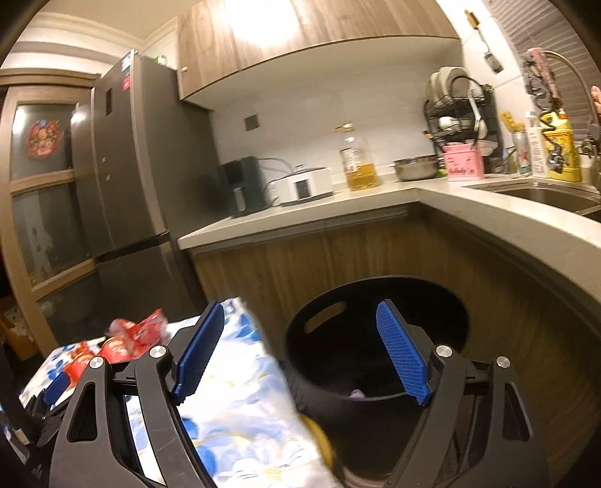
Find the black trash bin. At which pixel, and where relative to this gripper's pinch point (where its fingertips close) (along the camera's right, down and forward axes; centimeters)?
(323, 319), offset (3.8, 8.1, 22.5)

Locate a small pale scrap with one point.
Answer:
[357, 393]

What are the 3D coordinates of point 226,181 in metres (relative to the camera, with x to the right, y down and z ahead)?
(-0.384, -0.341, 1.153)

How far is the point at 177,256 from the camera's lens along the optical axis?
0.912 metres

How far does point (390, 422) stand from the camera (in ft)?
0.505

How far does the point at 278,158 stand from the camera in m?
1.306

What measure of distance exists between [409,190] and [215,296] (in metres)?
0.917

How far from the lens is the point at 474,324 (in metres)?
0.405

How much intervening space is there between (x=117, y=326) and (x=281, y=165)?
3.914ft

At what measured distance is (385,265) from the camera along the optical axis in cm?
81.6

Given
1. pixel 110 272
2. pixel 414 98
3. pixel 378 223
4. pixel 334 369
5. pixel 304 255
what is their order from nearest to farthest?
pixel 334 369, pixel 378 223, pixel 304 255, pixel 110 272, pixel 414 98

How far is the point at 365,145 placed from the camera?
1.029 m

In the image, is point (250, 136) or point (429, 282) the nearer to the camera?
point (429, 282)

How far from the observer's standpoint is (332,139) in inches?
48.37

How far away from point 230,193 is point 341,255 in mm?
667

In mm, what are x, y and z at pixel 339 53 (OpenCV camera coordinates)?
(206, -976, 867)

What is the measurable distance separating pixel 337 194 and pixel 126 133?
3.357 ft

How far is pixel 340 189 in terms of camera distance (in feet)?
4.150

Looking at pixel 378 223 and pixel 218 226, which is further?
pixel 218 226
